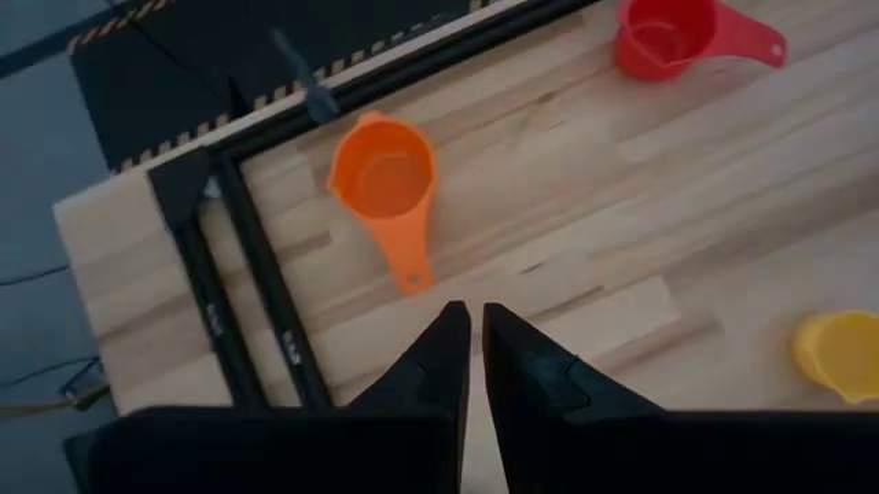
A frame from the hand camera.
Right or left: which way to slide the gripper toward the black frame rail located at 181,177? left
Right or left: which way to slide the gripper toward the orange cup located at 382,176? left
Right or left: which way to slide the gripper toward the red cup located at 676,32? right
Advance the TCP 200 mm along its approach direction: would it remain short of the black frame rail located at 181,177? Yes.
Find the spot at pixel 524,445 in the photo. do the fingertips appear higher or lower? Higher.
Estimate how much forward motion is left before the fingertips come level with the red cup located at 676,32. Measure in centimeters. 33.9
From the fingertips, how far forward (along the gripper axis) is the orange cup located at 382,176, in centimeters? 31.0
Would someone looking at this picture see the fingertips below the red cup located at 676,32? Yes.
